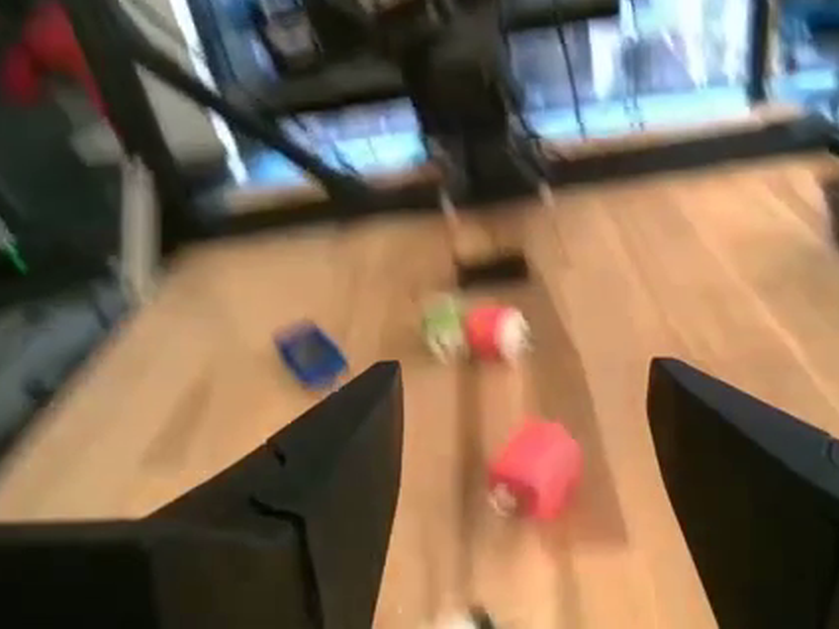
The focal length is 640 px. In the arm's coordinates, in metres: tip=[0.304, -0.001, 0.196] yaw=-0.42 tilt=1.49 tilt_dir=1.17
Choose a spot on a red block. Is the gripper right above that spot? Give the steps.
Red block: pixel (533, 473)
Spot straight below the gripper: below the image
Gap right in the image: about -0.013 m
Gap up in the image: about 0.153 m
Image right, in the arm's axes = (cos(yaw), sin(yaw)) = (cos(-0.42), sin(-0.42)) = (0.913, -0.408)
Image up, in the arm's axes = (-sin(yaw), cos(yaw)) = (0.408, 0.913)
Move = gap right * image right + gap up * image up = -0.013 * (0.913, -0.408) + 0.153 * (0.408, 0.913) = (0.051, 0.145) m
Target = tip + move = (0.304, -0.001) + (0.051, 0.145) = (0.355, 0.144) m
Distance to move = sqrt(0.051^2 + 0.145^2) = 0.154 m
Lined up (within 0.02 m)? 0.154 >= 0.02, so no
